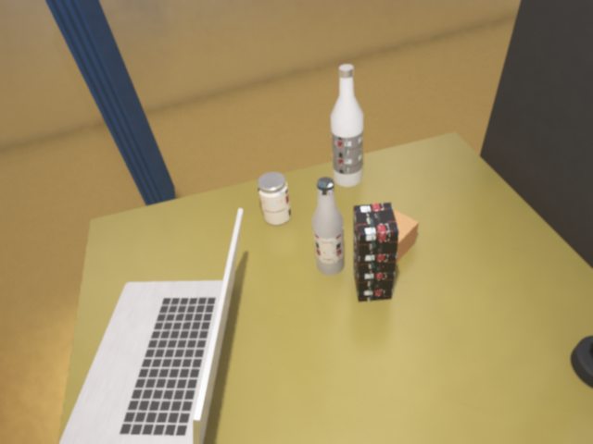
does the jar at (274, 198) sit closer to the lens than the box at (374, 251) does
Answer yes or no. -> no
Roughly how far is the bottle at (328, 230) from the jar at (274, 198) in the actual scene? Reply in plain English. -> My estimate is 19.9 centimetres.
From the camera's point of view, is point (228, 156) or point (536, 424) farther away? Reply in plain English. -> Point (228, 156) is further away.
